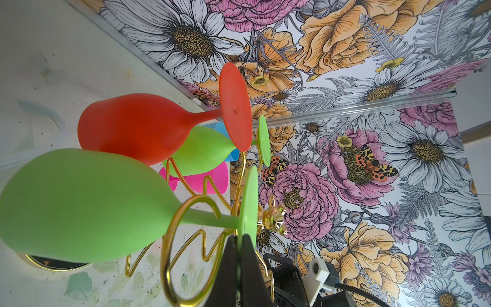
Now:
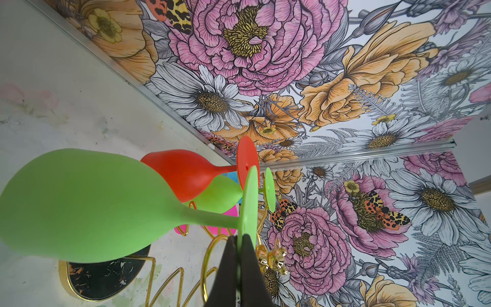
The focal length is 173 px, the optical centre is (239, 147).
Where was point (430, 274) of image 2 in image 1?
[409, 219]
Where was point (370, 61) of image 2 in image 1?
out of view
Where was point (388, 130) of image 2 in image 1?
[391, 78]
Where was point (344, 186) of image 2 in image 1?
[337, 141]
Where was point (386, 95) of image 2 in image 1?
[400, 31]
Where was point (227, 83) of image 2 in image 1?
[209, 11]
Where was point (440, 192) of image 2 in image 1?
[431, 143]
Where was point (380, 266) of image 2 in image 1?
[364, 214]
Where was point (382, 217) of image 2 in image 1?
[372, 170]
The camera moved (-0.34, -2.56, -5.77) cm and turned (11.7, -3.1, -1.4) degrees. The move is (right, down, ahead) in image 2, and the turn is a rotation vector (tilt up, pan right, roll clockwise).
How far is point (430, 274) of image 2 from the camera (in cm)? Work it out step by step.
In image 1: (409, 219)
Lens distortion: small, but non-square pixels can throw off triangulation
Depth by eye ≈ 62.4 cm
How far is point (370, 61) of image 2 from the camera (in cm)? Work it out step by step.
In image 1: out of view, so can't triangulate
Depth by eye ≈ 42.1 cm
